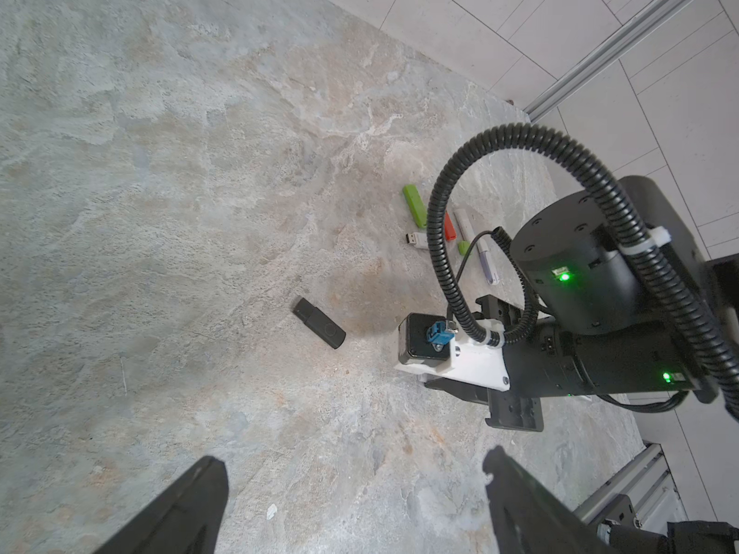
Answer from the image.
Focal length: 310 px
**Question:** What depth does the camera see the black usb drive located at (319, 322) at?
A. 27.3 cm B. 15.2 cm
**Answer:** A

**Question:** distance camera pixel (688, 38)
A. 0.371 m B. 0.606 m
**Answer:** B

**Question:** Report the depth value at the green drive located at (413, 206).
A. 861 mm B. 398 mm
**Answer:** B

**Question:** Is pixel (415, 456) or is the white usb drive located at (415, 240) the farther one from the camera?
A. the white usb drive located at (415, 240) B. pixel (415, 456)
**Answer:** A

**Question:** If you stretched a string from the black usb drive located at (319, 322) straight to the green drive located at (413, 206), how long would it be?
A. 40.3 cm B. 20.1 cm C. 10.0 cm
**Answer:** B

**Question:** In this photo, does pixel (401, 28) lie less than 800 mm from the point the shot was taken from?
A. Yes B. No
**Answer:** A

